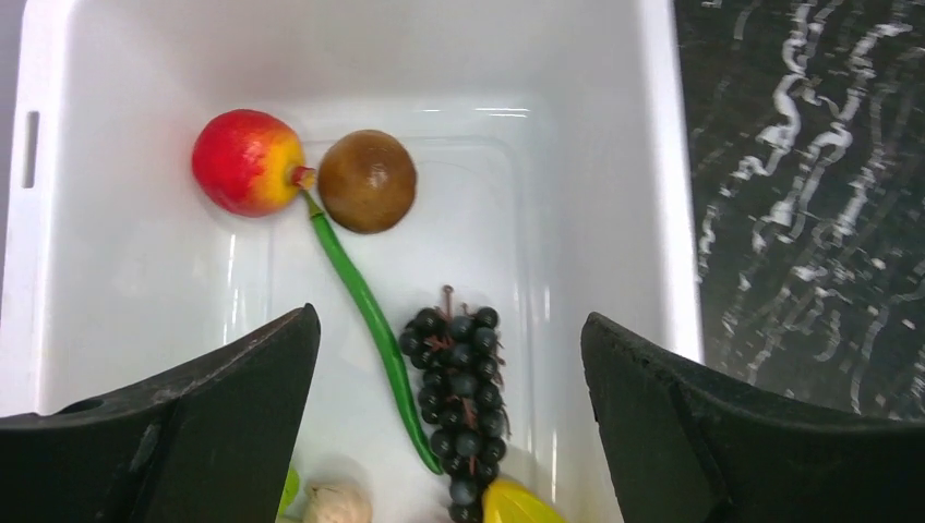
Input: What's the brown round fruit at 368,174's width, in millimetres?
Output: 73
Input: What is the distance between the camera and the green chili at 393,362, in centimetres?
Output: 33.6
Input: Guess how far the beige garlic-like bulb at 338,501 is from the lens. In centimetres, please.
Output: 30.5
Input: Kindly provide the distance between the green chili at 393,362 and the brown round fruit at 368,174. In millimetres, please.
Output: 134
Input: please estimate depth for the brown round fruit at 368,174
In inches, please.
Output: 13.1
